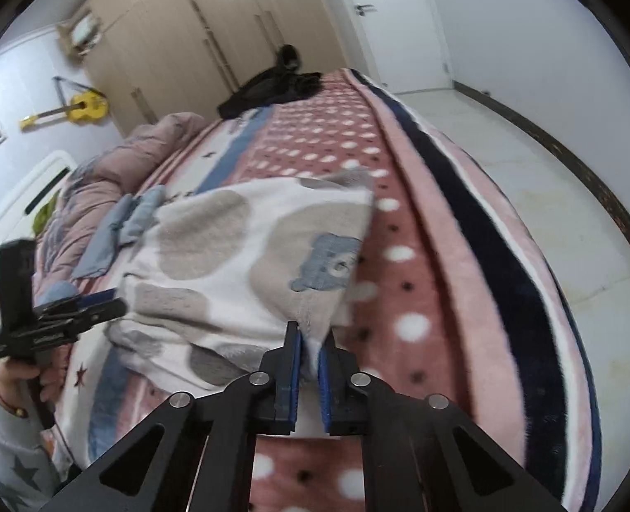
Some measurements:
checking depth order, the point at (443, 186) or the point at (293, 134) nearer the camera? The point at (443, 186)
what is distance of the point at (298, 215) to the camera Around 172 millimeters
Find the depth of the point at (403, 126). Around 342 millimeters
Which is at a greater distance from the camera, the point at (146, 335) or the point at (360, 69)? The point at (360, 69)
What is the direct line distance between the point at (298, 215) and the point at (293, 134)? Around 355 millimeters
